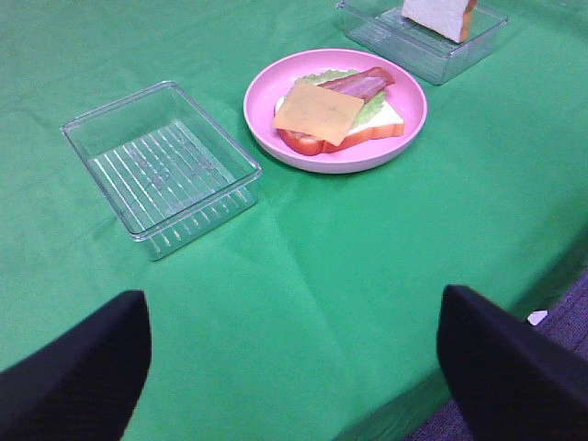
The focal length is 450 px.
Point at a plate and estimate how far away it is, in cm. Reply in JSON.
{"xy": [272, 83], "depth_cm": 57.3}
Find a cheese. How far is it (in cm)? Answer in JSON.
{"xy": [315, 110], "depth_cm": 52.1}
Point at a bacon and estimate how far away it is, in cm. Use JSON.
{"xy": [362, 84], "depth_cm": 54.5}
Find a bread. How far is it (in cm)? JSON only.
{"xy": [447, 17], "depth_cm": 63.9}
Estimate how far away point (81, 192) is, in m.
0.485
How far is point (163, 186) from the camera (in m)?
0.486
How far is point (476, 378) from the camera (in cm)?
10.1
